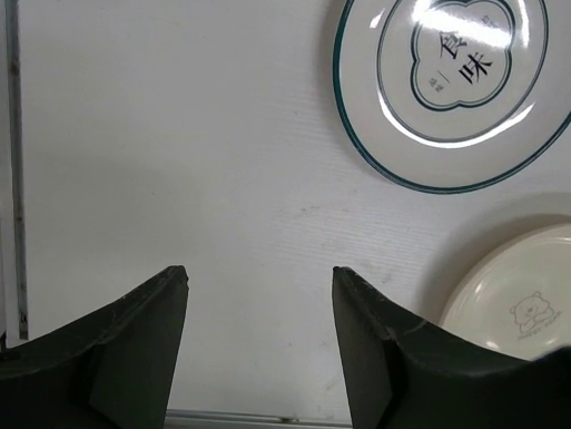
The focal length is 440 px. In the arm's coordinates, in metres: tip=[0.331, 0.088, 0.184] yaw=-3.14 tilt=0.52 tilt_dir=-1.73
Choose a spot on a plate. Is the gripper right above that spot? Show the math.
Plate: at (466, 57)
Going straight down, the gripper lands at: (243, 163)
Gap right in the image: about 0.150 m
Gap up in the image: about 0.069 m
Image right, in the arm's axes = (cos(yaw), sin(yaw)) = (cos(-3.14), sin(-3.14)) = (-1.000, -0.002)
Image up, in the arm's axes = (-sin(yaw), cos(yaw)) = (0.002, -1.000)
Move = gap right * image right + gap up * image up = 0.150 * (-1.000, -0.002) + 0.069 * (0.002, -1.000) = (-0.150, -0.069) m
New position = tip + move = (0.331, 0.088) + (-0.150, -0.069) = (0.181, 0.019) m
Length of the move = sqrt((-0.150)^2 + (-0.069)^2) = 0.165 m
Lined up (within 0.02 m)? 0.165 >= 0.02, so no
